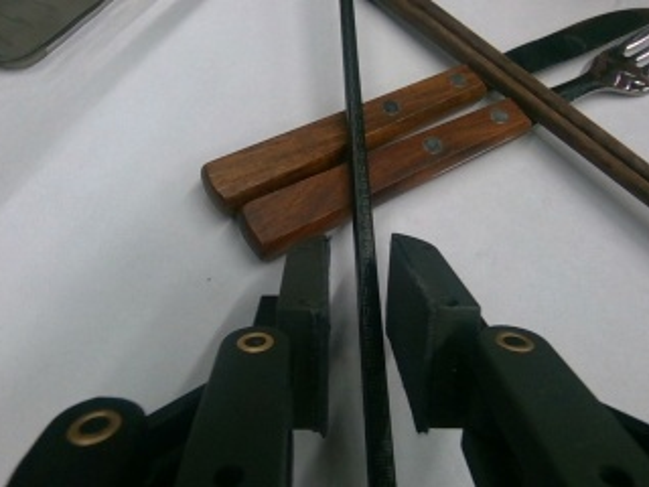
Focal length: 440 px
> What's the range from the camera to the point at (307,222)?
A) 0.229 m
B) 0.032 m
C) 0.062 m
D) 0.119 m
D
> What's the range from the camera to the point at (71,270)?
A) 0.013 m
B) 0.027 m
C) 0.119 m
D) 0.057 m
C
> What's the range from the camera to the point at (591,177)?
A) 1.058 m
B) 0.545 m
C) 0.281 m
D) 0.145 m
D
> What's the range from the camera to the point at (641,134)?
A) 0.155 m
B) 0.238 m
A
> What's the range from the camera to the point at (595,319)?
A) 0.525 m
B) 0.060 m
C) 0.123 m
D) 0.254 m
C
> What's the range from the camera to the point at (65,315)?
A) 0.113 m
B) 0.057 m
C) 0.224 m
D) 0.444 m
A
